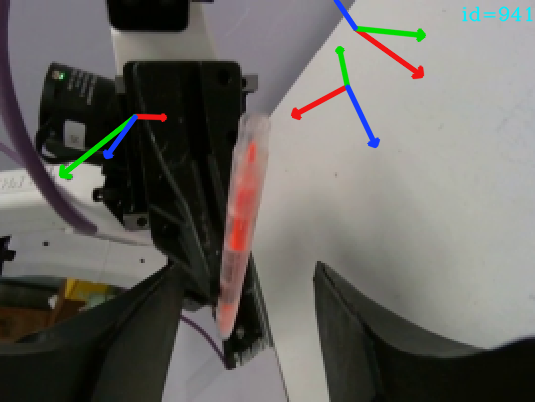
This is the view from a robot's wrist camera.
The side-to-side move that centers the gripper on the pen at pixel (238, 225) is 0.2 cm to the left.
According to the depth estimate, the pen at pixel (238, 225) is 11.3 cm from the camera.
